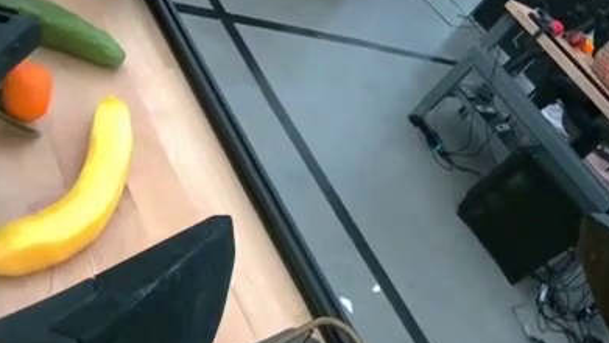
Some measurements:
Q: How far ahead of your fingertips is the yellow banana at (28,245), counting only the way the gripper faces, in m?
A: Roughly 0.175 meters.
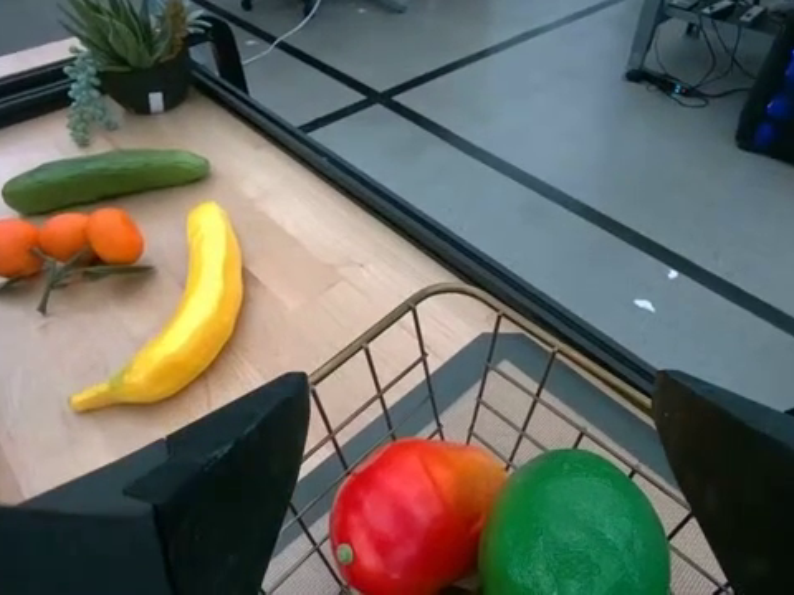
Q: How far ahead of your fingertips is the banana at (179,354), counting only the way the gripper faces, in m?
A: Roughly 0.200 meters.
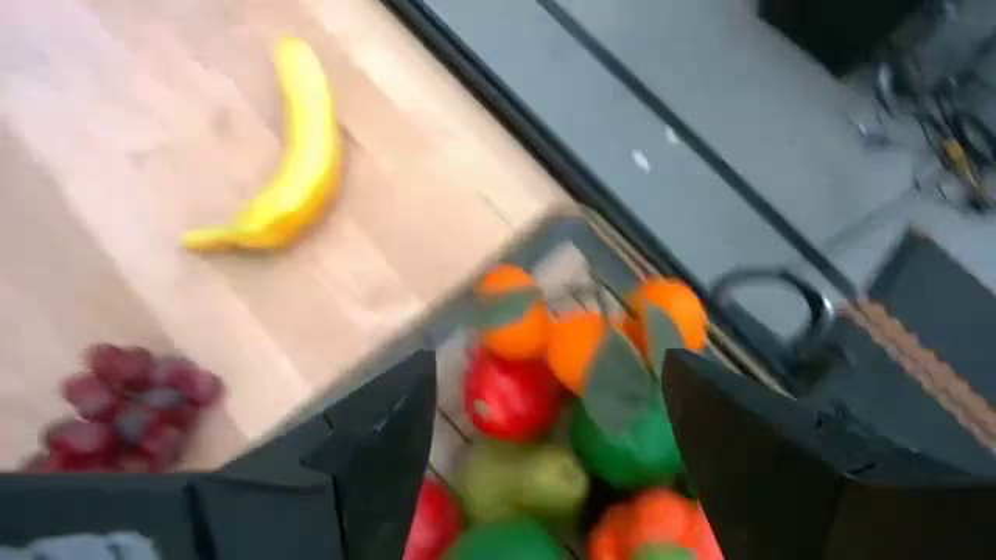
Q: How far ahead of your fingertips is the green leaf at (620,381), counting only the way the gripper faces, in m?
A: Roughly 0.096 meters.
